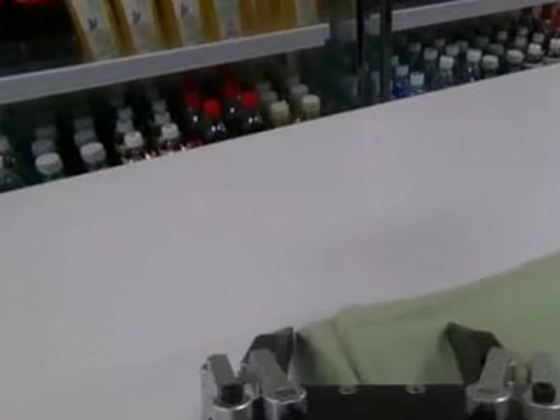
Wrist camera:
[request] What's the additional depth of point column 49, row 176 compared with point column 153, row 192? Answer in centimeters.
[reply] approx. 54.7 centimetres
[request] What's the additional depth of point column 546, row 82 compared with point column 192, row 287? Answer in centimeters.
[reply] approx. 18.2 centimetres
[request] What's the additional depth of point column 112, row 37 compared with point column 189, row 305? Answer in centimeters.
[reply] approx. 56.4 centimetres
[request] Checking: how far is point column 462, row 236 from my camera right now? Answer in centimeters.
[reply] approx. 27.4 centimetres
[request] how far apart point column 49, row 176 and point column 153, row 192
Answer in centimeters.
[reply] approx. 63.3 centimetres
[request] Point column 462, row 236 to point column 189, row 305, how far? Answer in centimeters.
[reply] approx. 16.2 centimetres
